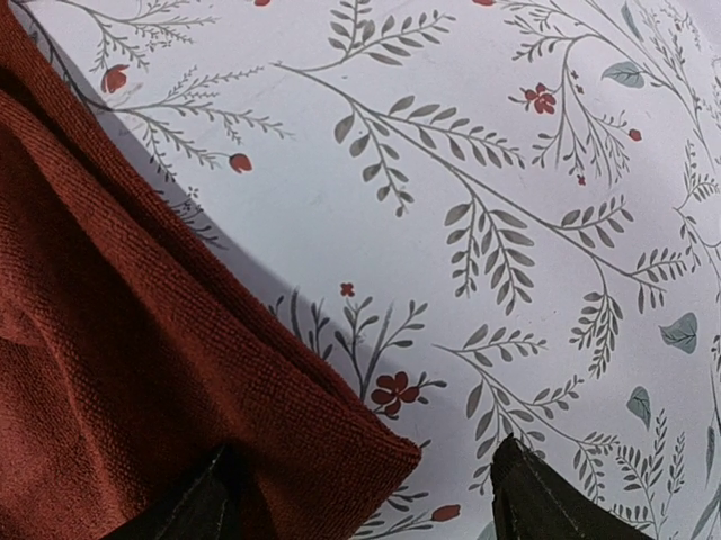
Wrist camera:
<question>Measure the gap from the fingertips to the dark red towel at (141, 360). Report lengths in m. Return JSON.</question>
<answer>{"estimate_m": 0.065}</answer>
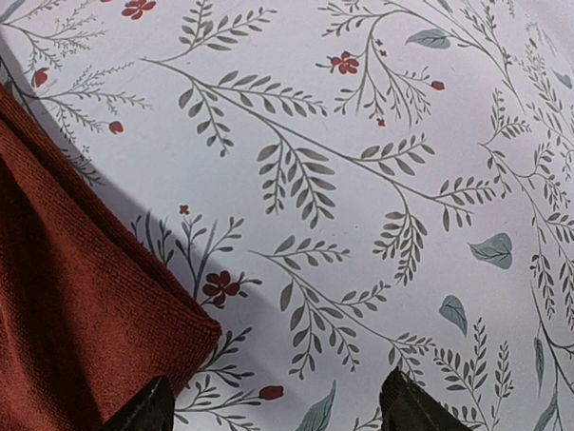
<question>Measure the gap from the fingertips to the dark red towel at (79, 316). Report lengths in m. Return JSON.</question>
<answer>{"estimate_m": 0.076}</answer>
